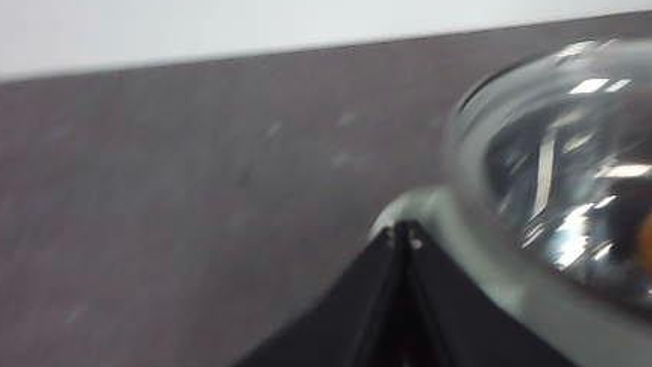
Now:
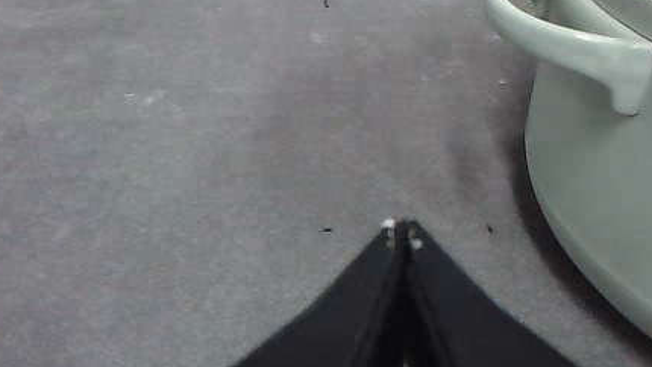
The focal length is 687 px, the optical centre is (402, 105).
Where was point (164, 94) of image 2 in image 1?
[87, 307]
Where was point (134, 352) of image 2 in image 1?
out of view
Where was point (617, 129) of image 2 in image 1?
hidden
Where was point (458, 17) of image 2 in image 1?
[370, 180]
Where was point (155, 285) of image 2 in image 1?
out of view
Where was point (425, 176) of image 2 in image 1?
out of view
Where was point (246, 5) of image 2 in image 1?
[165, 190]
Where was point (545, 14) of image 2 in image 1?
hidden
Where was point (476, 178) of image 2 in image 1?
out of view
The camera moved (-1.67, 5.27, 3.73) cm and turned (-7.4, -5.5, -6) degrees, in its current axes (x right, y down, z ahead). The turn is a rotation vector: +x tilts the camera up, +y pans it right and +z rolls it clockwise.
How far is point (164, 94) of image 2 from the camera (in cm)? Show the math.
In image 1: (87, 307)
Lens distortion: small
Corrected for the turn = (87, 307) rotated by (7.4, 5.5, 6) degrees = (157, 180)
Parallax in y = 180 - 94 = 86 px
Pixels from centre = 180 - 105 = 75 px
Depth = (focal length × move down - pixels from centre × move ahead) / parallax = (687 × 5.27 - 75 × 3.73) / 86 = (3620.49 - 279.75) / 86 = 3340.74 / 86 = 38.8 cm
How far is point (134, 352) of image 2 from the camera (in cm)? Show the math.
In image 1: out of view, so can't triangulate
Depth by eye ≈ 24.9 cm
